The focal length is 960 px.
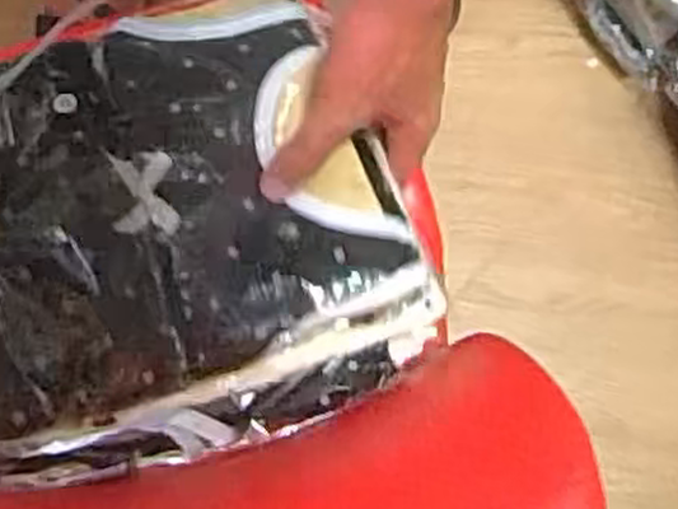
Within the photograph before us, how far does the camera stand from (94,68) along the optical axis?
51.7 centimetres

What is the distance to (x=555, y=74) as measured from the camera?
936mm

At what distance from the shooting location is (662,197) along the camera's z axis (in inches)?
36.72

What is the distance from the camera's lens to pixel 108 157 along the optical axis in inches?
19.71

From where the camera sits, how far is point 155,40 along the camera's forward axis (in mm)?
535

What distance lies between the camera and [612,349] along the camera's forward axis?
90.7 centimetres

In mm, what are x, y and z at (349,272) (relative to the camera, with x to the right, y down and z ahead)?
(3, 6, 490)

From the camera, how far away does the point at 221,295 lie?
491 mm

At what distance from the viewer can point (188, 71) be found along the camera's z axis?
20.78 inches

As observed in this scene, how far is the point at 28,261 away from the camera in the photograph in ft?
1.533
